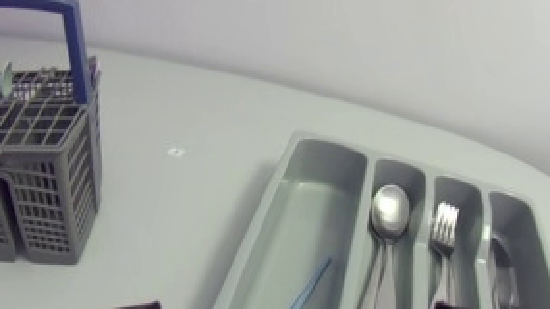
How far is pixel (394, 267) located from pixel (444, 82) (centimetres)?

38.7

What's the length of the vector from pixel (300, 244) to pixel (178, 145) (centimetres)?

20.9

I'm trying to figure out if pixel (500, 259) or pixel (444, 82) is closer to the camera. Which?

pixel (500, 259)

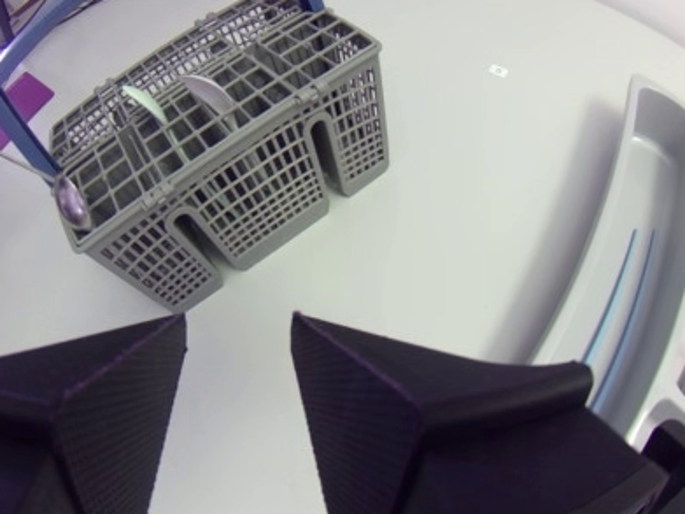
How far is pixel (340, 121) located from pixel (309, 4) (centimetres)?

8.8

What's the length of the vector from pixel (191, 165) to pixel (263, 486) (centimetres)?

20.4

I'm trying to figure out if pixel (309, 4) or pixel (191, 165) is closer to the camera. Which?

pixel (191, 165)

